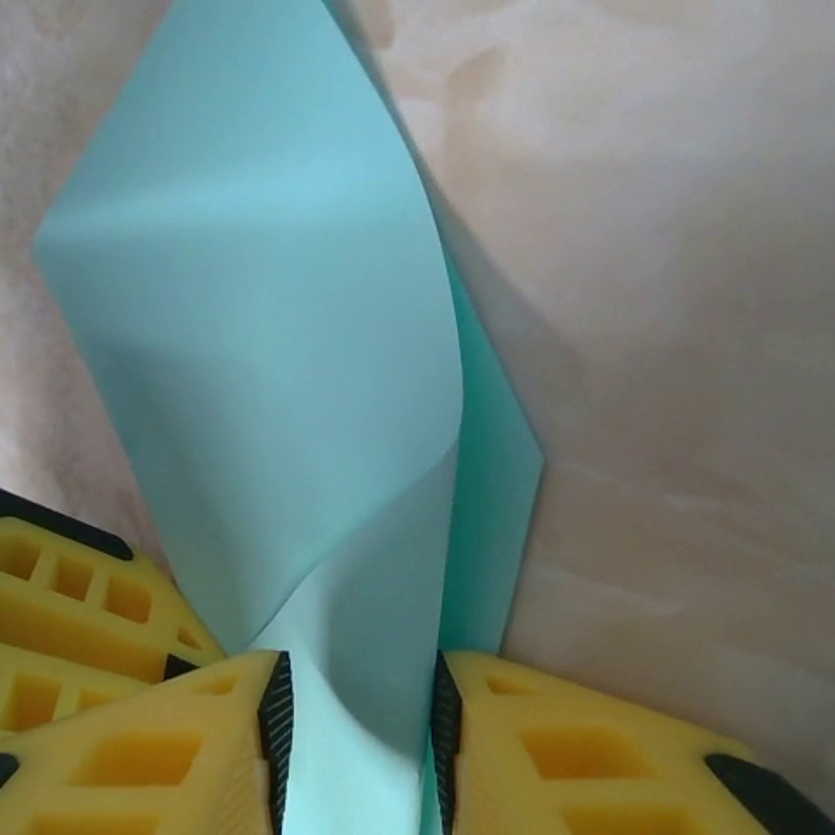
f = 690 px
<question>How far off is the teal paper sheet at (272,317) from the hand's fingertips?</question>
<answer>5.9 centimeters.</answer>
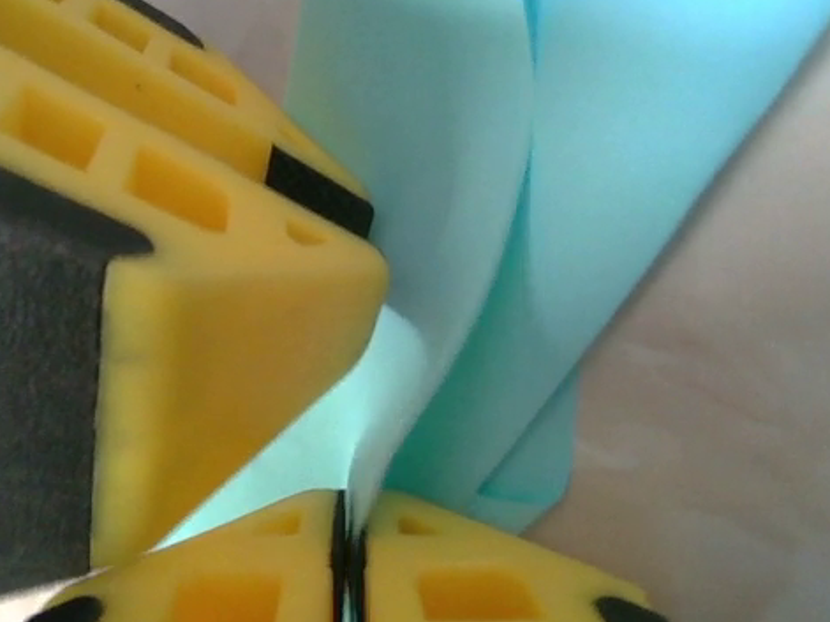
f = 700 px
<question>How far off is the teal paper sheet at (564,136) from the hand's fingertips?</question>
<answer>5.7 centimeters.</answer>
